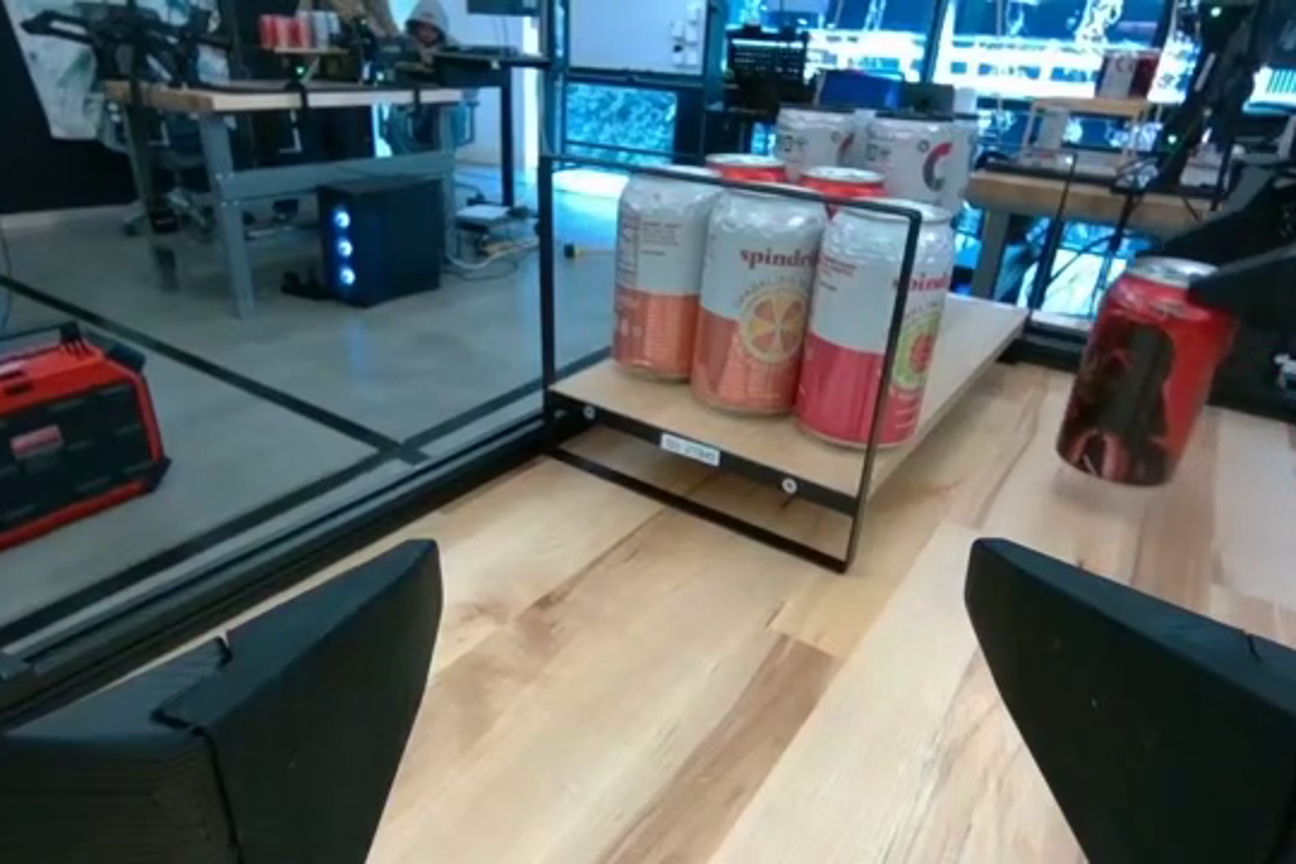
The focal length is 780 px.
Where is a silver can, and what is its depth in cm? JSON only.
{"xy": [910, 145], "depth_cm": 48.9}
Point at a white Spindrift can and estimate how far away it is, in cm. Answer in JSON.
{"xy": [848, 349], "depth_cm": 37.6}
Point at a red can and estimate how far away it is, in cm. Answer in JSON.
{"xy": [1158, 349], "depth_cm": 38.0}
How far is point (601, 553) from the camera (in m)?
0.384
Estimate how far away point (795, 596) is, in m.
0.359
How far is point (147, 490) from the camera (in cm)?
184.9
